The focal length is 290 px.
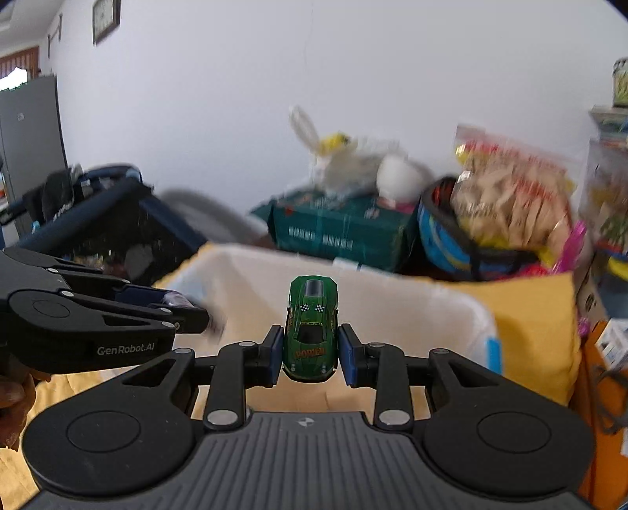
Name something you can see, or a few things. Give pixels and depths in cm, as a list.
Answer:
- green toy car (312, 330): 12.5 cm
- translucent plastic bin (432, 302): 21.7 cm

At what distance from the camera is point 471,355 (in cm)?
18.7

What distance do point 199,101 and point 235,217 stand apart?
380mm

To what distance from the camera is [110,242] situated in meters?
0.795

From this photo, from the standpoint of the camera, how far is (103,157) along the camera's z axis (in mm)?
1156

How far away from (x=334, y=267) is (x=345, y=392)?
13.9 centimetres

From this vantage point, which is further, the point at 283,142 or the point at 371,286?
the point at 283,142

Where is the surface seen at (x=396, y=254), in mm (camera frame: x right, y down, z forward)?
(133, -16, 451)

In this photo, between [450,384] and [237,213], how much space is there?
2.819 feet

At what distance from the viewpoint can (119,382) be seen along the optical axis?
61 millimetres

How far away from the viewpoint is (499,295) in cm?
30.4

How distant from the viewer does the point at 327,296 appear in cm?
13.6

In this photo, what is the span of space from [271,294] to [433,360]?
21.1cm

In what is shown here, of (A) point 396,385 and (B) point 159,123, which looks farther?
(B) point 159,123

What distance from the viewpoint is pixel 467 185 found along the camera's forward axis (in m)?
0.400

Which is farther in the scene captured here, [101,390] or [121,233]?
[121,233]

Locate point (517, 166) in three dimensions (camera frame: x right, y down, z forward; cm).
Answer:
(32.1, -15.3, 35.7)

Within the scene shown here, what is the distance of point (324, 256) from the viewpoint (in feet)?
1.691
